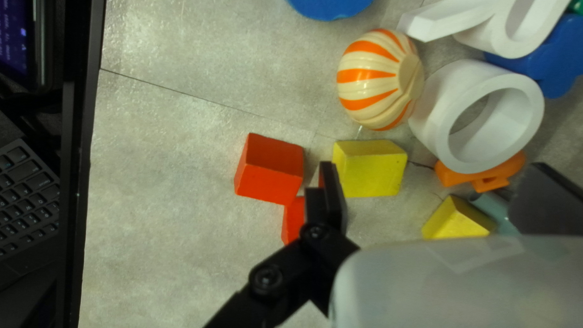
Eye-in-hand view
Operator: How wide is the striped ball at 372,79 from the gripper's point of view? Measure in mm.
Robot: About 48 mm.
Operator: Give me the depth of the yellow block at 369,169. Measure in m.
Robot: About 0.207 m.
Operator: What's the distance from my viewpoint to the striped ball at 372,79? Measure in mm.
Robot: About 166 mm.
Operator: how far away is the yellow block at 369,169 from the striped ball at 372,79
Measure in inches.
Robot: About 2.5 in.
